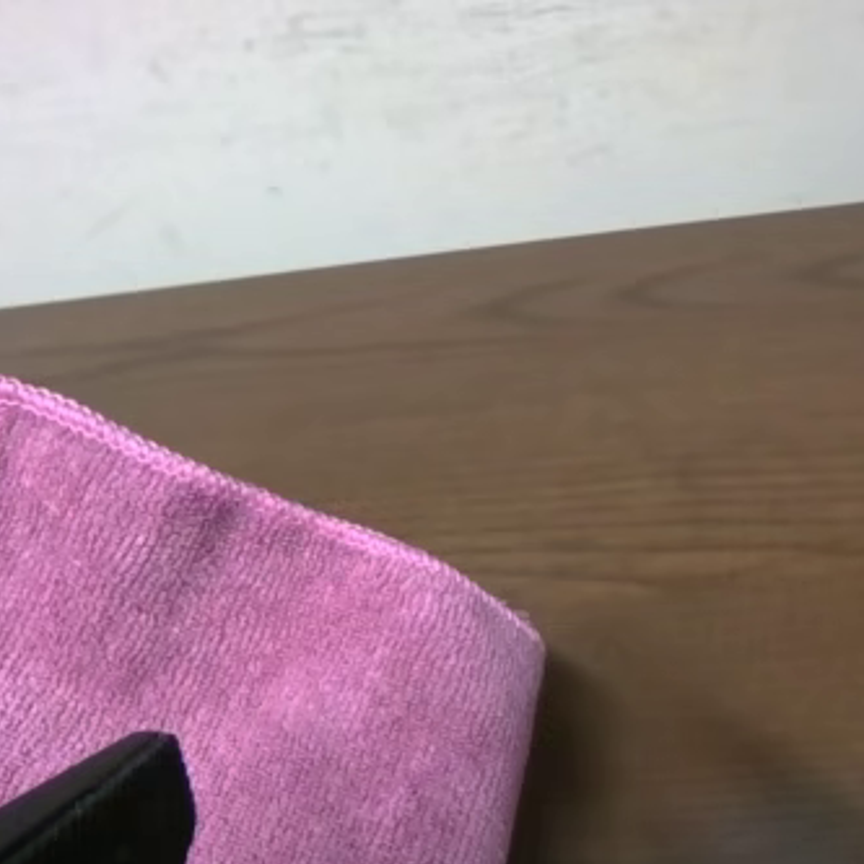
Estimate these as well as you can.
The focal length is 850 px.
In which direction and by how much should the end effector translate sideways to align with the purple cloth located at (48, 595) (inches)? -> Left: 4.1 in.
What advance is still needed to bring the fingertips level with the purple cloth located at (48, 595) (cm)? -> About 7.1 cm.
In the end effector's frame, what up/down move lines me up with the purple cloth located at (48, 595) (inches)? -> Down: 1.0 in.
